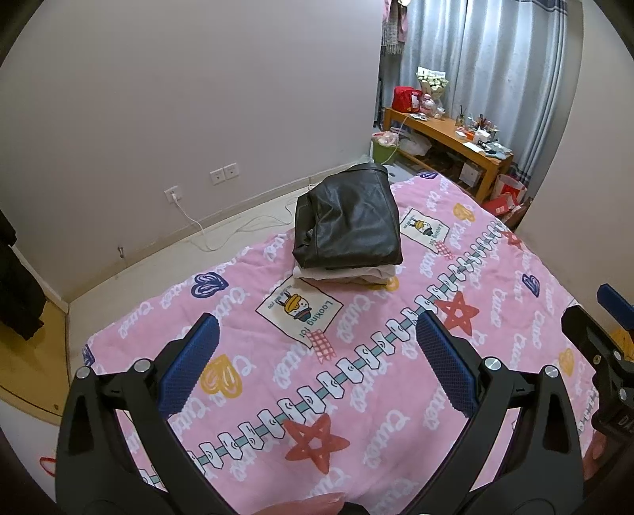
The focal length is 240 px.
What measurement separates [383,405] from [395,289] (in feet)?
1.250

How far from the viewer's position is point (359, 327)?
700 mm

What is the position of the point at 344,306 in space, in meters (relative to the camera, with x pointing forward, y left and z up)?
(0.748, -0.084, -0.171)

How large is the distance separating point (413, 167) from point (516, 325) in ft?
6.033

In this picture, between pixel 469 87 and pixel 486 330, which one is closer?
pixel 486 330

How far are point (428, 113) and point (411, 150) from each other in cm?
42.1

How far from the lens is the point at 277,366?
2.026 ft

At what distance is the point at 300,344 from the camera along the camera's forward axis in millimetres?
664

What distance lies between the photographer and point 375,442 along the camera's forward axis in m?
0.474

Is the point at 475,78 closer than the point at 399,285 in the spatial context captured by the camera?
No

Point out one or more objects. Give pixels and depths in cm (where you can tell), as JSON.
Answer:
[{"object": "wooden desk", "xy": [448, 135]}, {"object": "pink patterned bedspread", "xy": [357, 396], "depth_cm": 56.3}, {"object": "green bin", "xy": [382, 149]}, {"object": "folded black leather garment", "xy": [349, 222]}, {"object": "trailing white cable", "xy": [190, 216]}]

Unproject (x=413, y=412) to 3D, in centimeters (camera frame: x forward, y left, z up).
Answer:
(51.9, -26.0, -43.6)

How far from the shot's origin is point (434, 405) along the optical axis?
524 mm

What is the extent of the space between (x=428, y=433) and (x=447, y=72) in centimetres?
273.2

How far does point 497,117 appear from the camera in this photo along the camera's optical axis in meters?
1.501

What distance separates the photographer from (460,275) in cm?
81.2

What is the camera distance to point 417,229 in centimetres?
97.4
